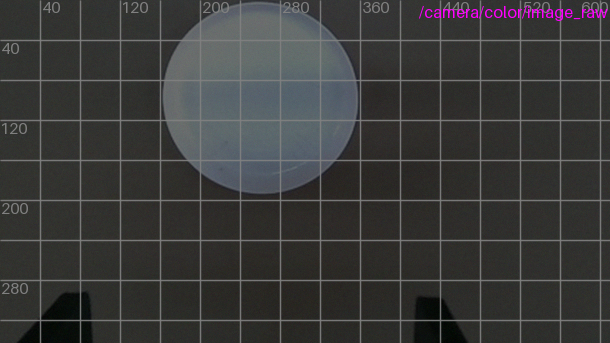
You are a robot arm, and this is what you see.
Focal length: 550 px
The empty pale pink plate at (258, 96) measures 184 millimeters across.
